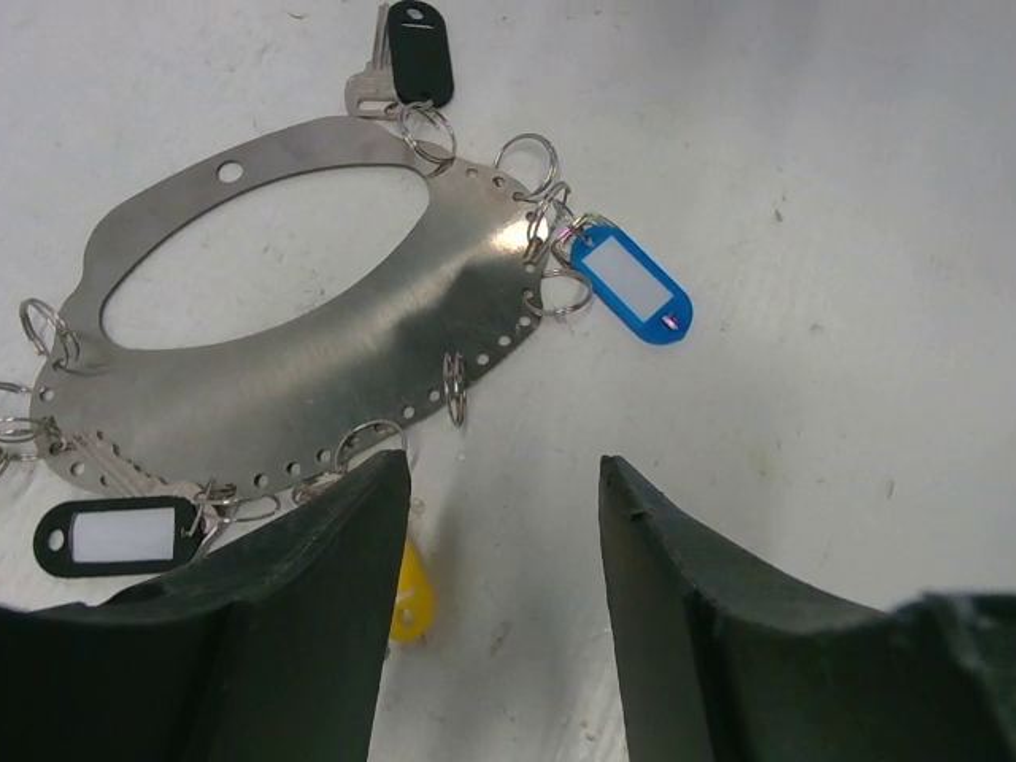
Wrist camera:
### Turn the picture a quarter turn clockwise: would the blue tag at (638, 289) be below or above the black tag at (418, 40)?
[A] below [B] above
[A] below

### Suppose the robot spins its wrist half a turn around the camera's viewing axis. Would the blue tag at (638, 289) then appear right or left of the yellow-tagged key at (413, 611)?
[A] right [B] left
[B] left

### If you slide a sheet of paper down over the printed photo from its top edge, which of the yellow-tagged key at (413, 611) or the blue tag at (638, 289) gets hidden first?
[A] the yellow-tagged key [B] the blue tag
[B] the blue tag

